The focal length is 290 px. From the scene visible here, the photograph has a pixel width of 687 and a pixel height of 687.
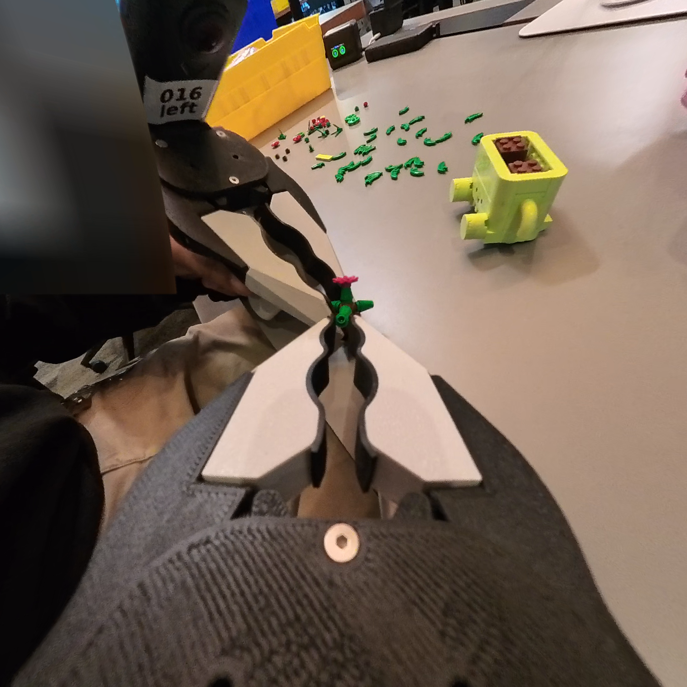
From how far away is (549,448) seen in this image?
121mm

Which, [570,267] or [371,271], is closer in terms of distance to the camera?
[570,267]

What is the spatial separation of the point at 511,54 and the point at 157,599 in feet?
1.949

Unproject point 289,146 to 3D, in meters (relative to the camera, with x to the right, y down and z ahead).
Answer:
(-0.088, -0.320, 0.468)

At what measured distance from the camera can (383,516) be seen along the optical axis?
0.420 ft

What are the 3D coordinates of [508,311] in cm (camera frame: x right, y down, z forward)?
(9.4, -1.8, 16.4)

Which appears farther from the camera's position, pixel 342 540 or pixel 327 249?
pixel 327 249

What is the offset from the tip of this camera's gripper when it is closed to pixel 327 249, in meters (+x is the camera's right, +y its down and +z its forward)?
(-0.011, -0.047, 0.035)

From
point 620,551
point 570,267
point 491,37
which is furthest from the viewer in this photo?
point 491,37

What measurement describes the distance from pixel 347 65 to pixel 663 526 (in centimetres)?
91.1

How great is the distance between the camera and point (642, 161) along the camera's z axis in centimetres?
19.6

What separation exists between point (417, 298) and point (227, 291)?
0.468ft

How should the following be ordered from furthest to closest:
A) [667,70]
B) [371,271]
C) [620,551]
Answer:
1. [667,70]
2. [371,271]
3. [620,551]

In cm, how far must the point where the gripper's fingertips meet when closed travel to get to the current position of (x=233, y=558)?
11.8

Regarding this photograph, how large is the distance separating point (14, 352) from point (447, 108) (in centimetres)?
51.7

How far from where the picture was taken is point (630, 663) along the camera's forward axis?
4.1 centimetres

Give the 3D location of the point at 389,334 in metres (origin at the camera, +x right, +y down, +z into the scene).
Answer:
(0.029, -0.006, 0.183)

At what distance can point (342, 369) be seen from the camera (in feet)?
0.591

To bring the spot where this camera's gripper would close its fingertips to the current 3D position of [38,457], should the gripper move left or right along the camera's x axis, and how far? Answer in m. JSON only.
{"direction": "left", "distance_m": 0.199}

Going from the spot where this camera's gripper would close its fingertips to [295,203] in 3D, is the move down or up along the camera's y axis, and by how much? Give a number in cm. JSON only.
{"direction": "up", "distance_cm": 8.0}

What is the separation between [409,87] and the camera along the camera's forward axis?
43.7 centimetres

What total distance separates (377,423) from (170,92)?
0.196 meters

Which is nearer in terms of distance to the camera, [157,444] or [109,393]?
[157,444]

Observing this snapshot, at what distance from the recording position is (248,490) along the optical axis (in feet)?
0.204

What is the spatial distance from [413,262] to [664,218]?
0.462 feet

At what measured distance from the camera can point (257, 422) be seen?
77mm

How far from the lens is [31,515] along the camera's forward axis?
17.0 centimetres
